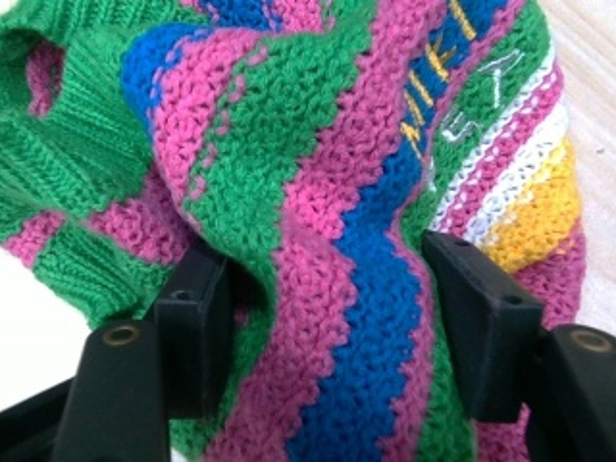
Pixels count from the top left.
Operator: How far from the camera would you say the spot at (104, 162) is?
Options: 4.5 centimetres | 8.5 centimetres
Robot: 8.5 centimetres
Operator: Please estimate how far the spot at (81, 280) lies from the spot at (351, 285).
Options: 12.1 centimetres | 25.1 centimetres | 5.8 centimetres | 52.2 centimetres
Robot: 5.8 centimetres
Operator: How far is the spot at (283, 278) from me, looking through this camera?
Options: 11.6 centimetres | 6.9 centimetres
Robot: 6.9 centimetres
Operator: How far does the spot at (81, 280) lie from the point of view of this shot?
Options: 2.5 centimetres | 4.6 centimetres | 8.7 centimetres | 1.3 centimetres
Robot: 8.7 centimetres
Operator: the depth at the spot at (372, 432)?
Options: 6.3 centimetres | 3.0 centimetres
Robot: 6.3 centimetres
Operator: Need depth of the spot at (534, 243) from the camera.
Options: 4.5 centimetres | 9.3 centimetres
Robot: 9.3 centimetres
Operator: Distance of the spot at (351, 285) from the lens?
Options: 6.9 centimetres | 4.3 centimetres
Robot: 6.9 centimetres
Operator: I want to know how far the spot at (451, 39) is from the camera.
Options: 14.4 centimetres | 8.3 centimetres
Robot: 8.3 centimetres
